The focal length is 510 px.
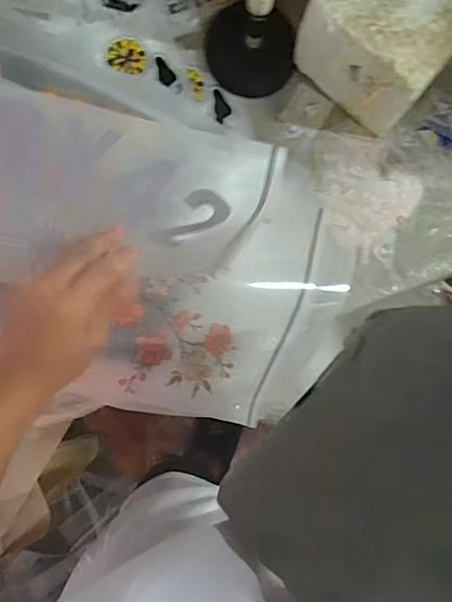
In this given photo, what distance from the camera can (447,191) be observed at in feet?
2.01

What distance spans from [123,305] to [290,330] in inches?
7.67

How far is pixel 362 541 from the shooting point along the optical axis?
0.27 meters

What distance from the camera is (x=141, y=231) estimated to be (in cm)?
47.1

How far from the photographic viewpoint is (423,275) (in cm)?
59.2

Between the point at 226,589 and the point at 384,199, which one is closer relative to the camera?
the point at 226,589

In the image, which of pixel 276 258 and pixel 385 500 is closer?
pixel 385 500

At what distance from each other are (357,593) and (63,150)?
441 mm

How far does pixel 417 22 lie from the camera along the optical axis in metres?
0.52

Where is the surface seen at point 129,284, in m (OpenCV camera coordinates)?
(-0.097, -0.016, 0.516)

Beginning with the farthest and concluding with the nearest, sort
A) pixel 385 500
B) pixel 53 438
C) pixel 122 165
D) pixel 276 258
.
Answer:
1. pixel 53 438
2. pixel 276 258
3. pixel 122 165
4. pixel 385 500

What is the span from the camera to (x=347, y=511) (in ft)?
0.93

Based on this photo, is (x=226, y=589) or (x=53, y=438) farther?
(x=53, y=438)

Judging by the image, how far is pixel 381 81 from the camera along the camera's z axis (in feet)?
1.72

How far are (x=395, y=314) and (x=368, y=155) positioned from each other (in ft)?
0.87

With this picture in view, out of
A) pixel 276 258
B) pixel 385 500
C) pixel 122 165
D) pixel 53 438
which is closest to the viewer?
pixel 385 500

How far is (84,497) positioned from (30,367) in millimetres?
1032

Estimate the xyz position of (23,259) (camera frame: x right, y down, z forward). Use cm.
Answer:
(-19.4, -3.8, 49.4)

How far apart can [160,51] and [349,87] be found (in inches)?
8.77

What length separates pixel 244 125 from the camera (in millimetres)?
609

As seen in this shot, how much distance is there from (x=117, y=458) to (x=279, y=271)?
36.42 inches

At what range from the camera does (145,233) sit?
1.538ft

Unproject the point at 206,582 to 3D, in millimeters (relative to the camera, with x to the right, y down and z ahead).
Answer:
(-12, 174, 299)
